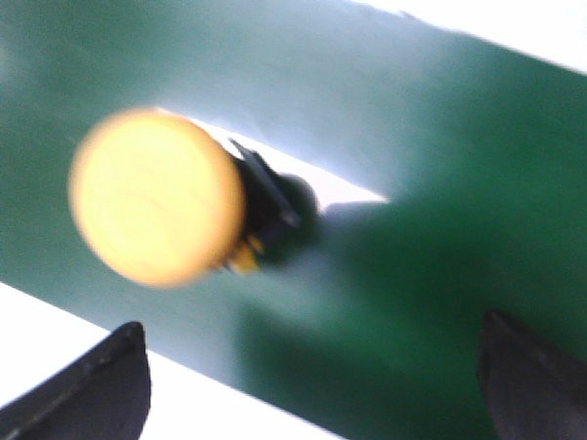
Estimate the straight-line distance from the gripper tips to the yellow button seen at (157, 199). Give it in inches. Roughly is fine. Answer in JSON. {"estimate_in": 2}
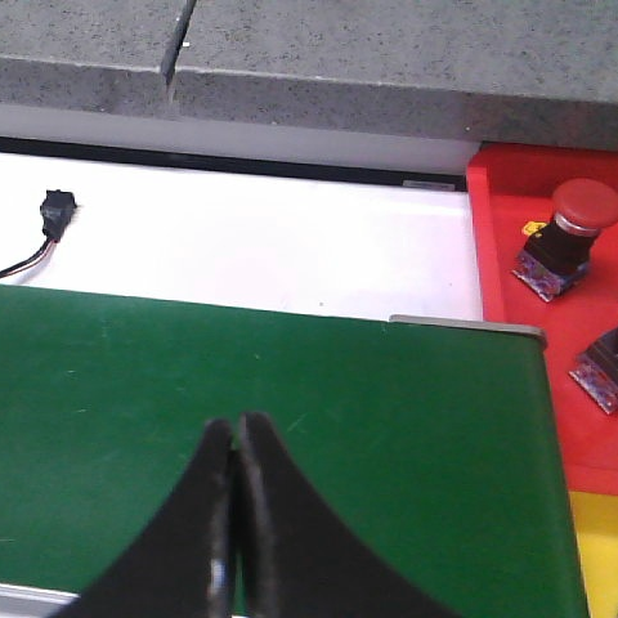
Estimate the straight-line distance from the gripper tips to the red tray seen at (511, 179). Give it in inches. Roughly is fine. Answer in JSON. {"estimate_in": 16}
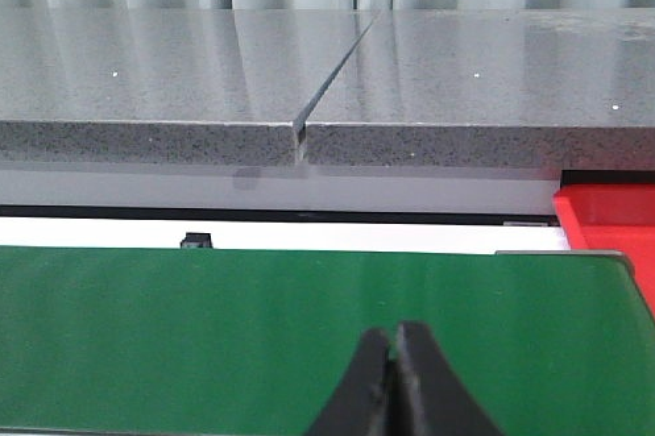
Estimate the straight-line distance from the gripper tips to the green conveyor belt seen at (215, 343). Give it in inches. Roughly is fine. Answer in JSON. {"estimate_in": 9}
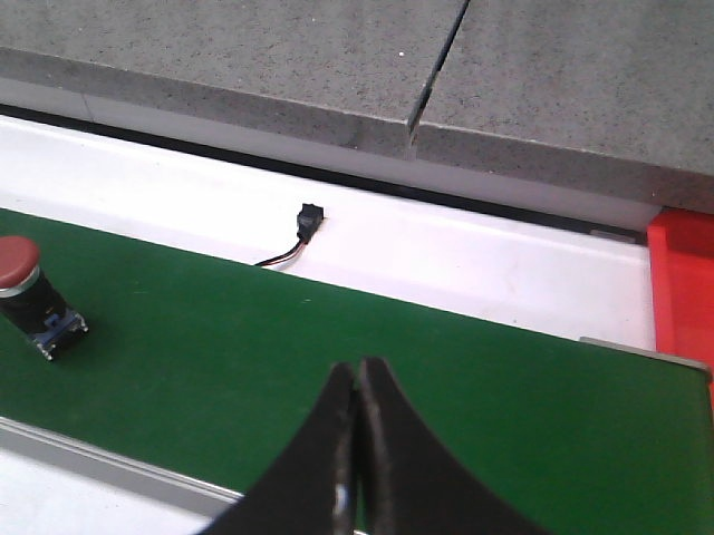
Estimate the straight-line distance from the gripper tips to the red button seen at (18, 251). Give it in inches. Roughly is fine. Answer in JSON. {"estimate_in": 10}
